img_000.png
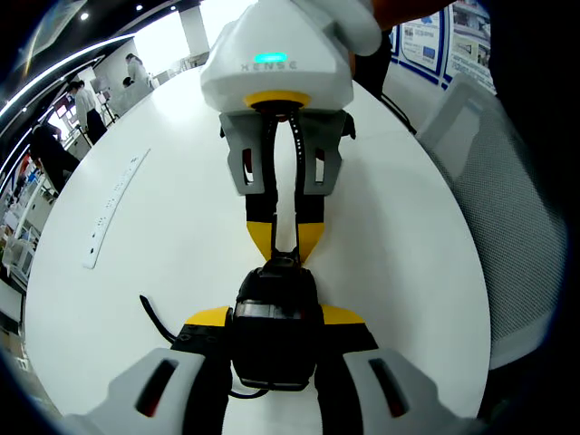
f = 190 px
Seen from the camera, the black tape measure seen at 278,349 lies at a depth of 71 mm.
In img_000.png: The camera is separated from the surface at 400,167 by 239 mm.
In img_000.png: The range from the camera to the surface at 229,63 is 48 mm.
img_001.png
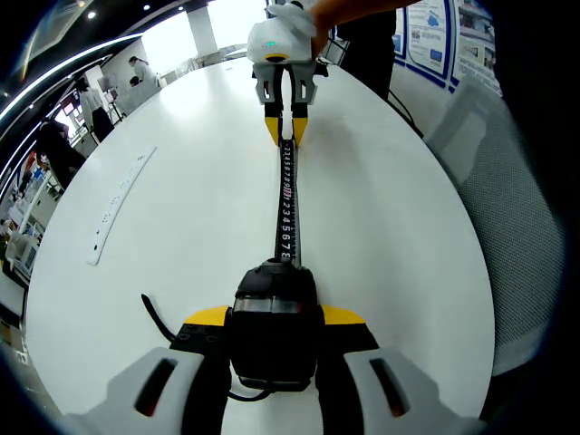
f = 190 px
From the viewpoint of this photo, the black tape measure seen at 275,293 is 84 mm away.
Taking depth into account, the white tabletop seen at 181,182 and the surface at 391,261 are 294 mm apart.
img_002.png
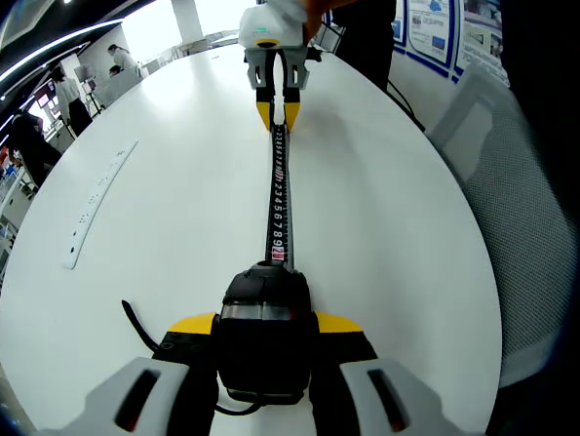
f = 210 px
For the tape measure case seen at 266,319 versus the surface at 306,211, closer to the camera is the tape measure case seen at 266,319.
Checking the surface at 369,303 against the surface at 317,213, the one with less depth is the surface at 369,303.
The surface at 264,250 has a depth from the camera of 183 mm.
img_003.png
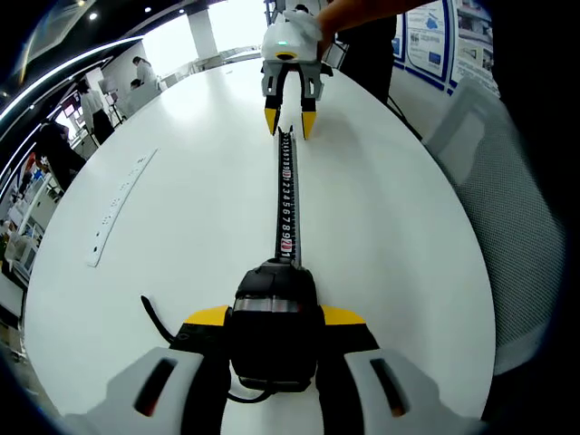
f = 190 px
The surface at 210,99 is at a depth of 525 mm.
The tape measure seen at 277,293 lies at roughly 84 mm from the camera.
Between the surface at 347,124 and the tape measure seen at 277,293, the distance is 348 mm.
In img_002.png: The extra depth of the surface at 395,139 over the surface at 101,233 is 87 mm.
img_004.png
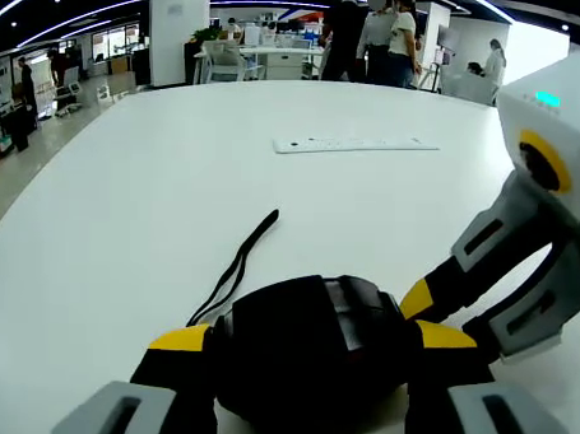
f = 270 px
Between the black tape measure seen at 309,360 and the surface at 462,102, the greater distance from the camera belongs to the surface at 462,102.
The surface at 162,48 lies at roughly 4075 mm from the camera.
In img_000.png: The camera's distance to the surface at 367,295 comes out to 152 mm.
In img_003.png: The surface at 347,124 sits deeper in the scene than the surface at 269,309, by 245 mm.
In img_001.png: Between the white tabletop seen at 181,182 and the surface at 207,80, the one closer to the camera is the white tabletop seen at 181,182.
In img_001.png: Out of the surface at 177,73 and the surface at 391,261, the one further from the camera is the surface at 177,73.
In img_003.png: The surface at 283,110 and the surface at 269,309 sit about 412 mm from each other.
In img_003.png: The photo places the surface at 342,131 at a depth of 306 mm.
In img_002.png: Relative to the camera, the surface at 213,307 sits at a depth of 154 mm.
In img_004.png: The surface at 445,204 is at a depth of 282 mm.
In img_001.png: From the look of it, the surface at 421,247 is 167 mm from the camera.
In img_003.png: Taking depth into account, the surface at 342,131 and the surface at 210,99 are 485 mm apart.
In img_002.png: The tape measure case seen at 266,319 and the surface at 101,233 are 281 mm apart.
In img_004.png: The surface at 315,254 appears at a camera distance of 217 mm.
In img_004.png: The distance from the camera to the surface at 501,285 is 181 mm.
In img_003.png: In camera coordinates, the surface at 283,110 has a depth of 377 mm.
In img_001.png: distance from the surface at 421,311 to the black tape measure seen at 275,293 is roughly 152 mm
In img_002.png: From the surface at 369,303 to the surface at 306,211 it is 106 mm.
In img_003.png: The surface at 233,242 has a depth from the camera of 195 mm.
